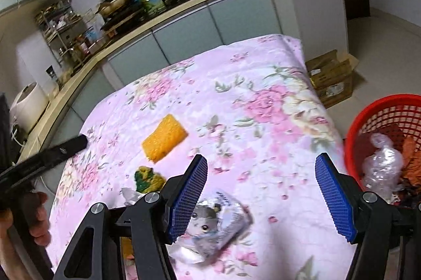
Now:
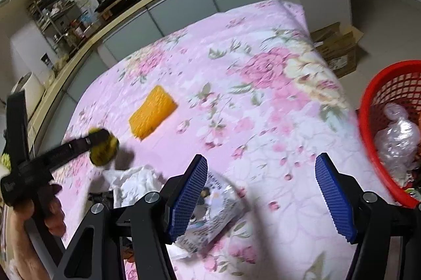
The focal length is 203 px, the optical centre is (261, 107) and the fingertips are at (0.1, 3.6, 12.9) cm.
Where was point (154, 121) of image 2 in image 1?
[166, 146]
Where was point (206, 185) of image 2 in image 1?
[217, 200]
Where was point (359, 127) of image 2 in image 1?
[344, 157]
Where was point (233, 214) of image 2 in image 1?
[240, 226]
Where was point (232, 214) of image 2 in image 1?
[239, 225]
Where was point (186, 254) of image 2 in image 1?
[201, 259]
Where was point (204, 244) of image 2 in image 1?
[215, 250]
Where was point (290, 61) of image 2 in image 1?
[288, 99]
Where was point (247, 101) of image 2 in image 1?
[250, 134]
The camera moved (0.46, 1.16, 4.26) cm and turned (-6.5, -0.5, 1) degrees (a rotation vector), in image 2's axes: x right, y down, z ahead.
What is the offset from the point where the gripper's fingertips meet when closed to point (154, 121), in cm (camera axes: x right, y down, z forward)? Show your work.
Same point in image 1: (166, 146)
Lens distortion: too large to triangulate
Depth by eye ≈ 25.4 cm
Right of the camera ≈ -14.9 cm
Down from the camera ≈ 1.9 cm
From the fingertips = (right, down, depth) − fingertips = (-14.9, 1.9, 25.4) − (0.1, 3.6, 12.9) = (-15.0, -1.7, 12.5) cm
Between the fingers? no
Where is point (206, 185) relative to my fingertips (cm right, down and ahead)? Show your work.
Same point in image 1: (217, 200)
Lens distortion: noticeable, but triangulation still works here
Without the rotation = (217, 200) rotated by (6.5, 0.5, -1) degrees = (222, 174)
Disparity in x = 222 − 206 = 16 px
Pixels from centre = 222 − 261 = -39 px
Depth = (focal length × move right − pixels from centre × move ahead) / disparity = (203 × 0.46 − (-39) × 4.26) / 16 = (93.38 − (-166.14)) / 16 = 259.52 / 16 = 16.2 cm
Right of the camera ≈ -4.8 cm
Down from the camera ≈ 6.7 cm
From the fingertips = (right, down, depth) − fingertips = (-4.8, 6.7, 16.2) − (0.1, 3.6, 12.9) = (-4.9, 3.1, 3.3) cm
Between the fingers? no
